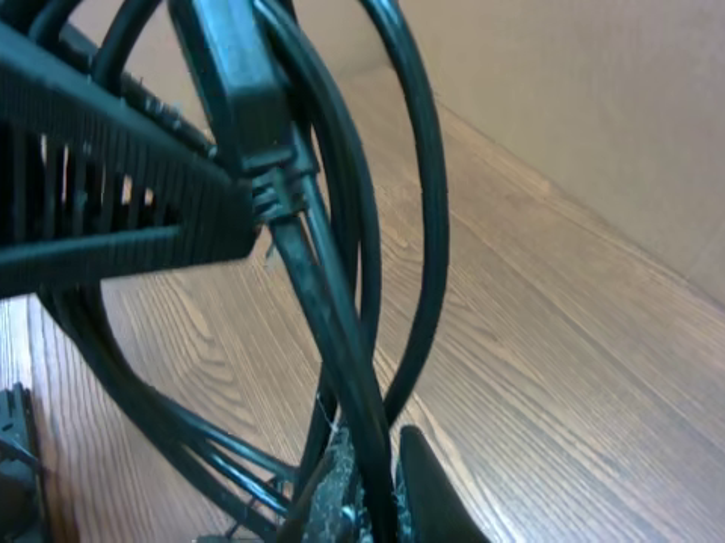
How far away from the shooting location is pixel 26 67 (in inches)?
3.27

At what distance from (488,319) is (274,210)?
0.53 meters

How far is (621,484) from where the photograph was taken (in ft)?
1.49

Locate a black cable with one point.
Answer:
[308, 287]

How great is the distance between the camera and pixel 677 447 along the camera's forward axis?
470 millimetres

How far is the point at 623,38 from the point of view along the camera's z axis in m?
0.55

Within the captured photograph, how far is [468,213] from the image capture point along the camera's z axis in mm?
718

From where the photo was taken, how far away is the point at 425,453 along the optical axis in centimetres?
7.9

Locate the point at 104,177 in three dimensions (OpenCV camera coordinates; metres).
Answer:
(-0.049, -0.018, 0.096)

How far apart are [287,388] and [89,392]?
0.23m

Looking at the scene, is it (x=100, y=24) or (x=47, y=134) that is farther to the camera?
(x=100, y=24)

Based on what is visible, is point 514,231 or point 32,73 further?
point 514,231

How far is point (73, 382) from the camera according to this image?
1.958 feet

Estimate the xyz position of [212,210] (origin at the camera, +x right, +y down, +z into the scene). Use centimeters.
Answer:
(-3.0, -1.2, 10.1)

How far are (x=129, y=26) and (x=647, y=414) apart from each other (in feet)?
1.85

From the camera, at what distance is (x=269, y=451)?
0.52 metres
